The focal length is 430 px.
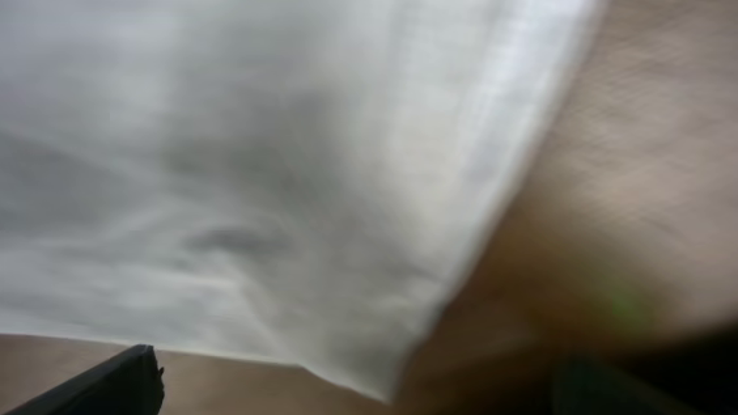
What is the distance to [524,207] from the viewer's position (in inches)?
5.26

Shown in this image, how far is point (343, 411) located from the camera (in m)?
0.164

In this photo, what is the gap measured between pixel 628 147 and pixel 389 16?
82mm

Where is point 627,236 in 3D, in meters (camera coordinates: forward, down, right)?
(0.143, 0.010, 0.086)

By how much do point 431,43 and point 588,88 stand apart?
0.154 feet

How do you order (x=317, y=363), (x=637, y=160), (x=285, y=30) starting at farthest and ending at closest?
1. (x=317, y=363)
2. (x=637, y=160)
3. (x=285, y=30)

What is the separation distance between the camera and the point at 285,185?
0.121m

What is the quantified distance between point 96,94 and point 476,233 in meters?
0.113

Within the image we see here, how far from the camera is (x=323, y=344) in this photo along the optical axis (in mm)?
148

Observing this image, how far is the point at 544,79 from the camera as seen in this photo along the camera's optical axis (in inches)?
4.60

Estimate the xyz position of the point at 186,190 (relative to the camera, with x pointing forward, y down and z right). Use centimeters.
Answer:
(11.8, -0.5, -5.1)

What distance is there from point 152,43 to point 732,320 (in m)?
0.221

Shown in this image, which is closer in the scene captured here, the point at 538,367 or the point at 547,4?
the point at 547,4

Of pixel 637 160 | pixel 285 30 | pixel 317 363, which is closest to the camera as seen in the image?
pixel 285 30

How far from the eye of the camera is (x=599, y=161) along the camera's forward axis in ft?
0.425

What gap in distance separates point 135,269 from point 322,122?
0.073m

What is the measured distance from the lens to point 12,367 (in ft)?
0.448

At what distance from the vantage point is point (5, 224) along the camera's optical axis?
0.378 feet

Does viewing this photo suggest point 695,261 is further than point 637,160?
Yes

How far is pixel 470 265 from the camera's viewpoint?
0.141 m

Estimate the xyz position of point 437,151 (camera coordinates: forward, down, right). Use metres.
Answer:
(0.122, -0.016, 0.019)

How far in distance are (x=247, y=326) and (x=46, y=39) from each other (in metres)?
0.097

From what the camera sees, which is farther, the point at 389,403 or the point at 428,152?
the point at 389,403
